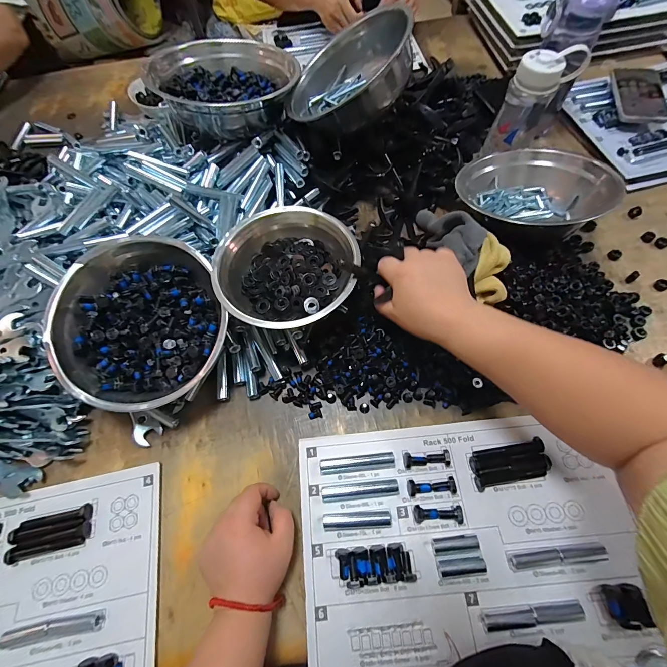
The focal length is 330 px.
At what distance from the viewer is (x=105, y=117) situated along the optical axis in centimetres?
76.4

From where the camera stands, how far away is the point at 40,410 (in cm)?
44.2

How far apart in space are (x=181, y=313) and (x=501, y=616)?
0.493 m

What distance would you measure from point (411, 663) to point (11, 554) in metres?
0.451

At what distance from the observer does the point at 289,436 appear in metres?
0.424

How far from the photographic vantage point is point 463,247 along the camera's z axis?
41.5cm

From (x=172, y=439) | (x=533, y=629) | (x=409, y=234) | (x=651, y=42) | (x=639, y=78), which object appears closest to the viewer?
(x=533, y=629)

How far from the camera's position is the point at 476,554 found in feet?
1.153

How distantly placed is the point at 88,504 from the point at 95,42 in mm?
2613

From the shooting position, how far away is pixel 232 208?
1.735 ft

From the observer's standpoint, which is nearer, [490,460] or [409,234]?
[490,460]

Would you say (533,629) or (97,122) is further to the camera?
(97,122)

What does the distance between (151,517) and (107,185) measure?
0.488 m

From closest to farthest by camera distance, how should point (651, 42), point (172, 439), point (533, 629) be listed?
point (533, 629) → point (172, 439) → point (651, 42)

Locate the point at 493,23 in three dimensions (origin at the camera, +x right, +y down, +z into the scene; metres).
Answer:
(0.370, -0.718, 0.768)

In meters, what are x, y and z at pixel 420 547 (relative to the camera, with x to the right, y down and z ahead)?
(0.095, 0.234, 0.363)

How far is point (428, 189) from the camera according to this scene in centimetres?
57.6

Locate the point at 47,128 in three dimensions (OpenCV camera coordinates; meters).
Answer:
(-0.655, -0.470, 0.761)

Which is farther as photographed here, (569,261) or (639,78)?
(639,78)

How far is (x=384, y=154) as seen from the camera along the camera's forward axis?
1.850 ft

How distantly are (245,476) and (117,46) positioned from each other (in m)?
2.593

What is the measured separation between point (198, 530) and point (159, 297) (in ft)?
0.969

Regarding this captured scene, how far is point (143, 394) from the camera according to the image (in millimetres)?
418
